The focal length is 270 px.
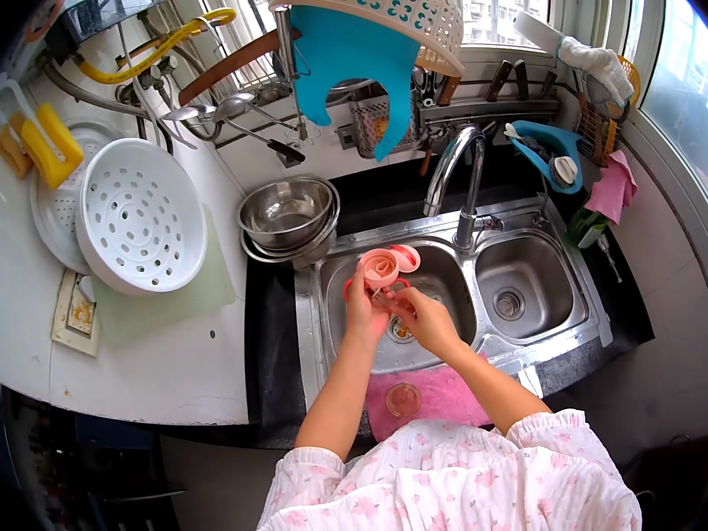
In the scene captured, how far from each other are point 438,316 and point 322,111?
1.234 ft

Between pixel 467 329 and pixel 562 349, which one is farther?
pixel 467 329

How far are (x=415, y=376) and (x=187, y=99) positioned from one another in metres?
0.700

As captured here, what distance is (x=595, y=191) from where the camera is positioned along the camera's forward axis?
1.381ft

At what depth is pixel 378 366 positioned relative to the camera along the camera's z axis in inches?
29.21

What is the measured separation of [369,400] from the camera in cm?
53.3

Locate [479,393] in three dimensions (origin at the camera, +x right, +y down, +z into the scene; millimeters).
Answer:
(179, 185, 332)

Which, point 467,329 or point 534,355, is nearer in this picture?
point 534,355

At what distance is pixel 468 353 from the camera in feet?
1.153

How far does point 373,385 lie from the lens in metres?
0.552

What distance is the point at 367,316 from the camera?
0.413 m

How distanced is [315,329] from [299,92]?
0.503 m

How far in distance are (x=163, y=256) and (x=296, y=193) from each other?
37.8cm

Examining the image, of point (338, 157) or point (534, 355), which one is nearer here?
point (534, 355)

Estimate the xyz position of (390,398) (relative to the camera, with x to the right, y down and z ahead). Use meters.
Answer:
(0.073, 0.272, 0.506)

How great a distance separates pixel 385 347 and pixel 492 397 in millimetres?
471

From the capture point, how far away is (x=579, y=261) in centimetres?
55.9

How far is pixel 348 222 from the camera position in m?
0.760

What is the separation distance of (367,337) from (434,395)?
247 millimetres

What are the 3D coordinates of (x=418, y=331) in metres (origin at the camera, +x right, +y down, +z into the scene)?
(0.098, 0.101, 0.399)

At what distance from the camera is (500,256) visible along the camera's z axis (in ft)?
2.440
